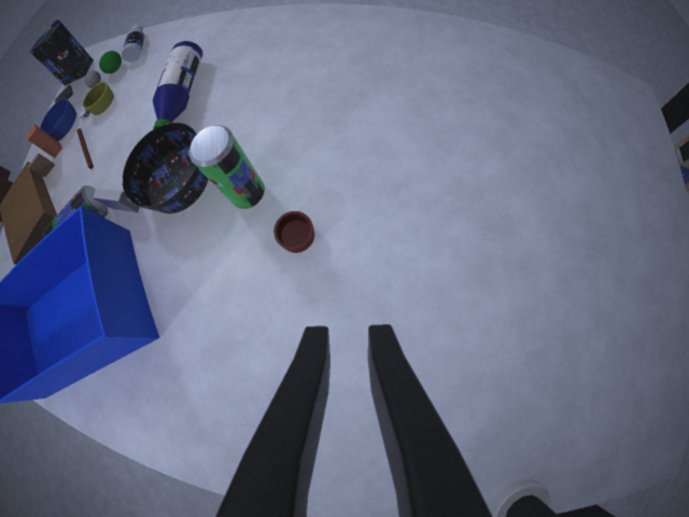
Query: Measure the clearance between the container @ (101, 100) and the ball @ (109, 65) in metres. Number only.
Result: 0.045
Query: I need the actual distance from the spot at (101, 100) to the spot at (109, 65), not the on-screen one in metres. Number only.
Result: 0.109
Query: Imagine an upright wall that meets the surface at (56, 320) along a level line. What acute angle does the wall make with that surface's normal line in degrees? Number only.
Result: 0
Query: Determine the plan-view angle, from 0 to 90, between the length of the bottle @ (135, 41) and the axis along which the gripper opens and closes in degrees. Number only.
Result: 76
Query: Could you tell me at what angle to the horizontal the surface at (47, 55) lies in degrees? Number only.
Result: 90
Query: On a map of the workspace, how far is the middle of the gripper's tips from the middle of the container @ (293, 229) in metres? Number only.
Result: 0.150
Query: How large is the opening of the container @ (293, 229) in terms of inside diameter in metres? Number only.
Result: 0.043
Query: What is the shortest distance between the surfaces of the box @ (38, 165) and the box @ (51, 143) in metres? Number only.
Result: 0.014
